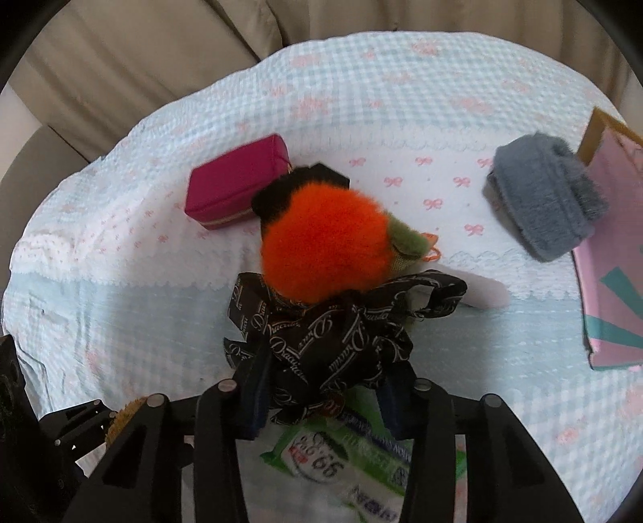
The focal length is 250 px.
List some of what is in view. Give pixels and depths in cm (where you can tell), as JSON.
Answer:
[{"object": "green wet-wipe pack", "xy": [362, 459], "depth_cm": 9.3}, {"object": "orange fluffy toy", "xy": [322, 241], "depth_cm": 11.5}, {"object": "pink box", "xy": [611, 262]}, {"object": "magenta zip pouch", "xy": [237, 185], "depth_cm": 18.0}, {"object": "blue-checked bedspread", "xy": [121, 314], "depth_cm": 21.6}, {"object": "grey-blue knit roll", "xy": [543, 201]}]

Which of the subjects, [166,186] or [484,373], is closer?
[484,373]

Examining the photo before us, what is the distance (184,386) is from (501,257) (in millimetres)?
264

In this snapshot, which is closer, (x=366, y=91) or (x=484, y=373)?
(x=484, y=373)

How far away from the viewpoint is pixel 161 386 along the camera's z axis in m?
0.169

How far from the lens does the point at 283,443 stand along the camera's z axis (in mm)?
112

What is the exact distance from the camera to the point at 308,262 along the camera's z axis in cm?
11.5

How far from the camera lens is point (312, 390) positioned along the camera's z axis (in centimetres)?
9.6

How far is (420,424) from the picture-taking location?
2.50 inches

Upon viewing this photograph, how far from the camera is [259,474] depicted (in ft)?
0.412

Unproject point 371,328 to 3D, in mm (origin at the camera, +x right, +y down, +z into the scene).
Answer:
(22, 23, 103)

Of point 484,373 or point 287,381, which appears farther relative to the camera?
point 484,373

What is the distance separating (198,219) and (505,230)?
25.6 centimetres

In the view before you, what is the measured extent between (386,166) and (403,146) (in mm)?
32

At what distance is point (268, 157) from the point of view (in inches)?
7.10

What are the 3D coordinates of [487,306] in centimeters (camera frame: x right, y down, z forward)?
(10.9, 2.1, 13.5)

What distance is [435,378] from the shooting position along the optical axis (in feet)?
0.422

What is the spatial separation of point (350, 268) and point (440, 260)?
8.0 cm
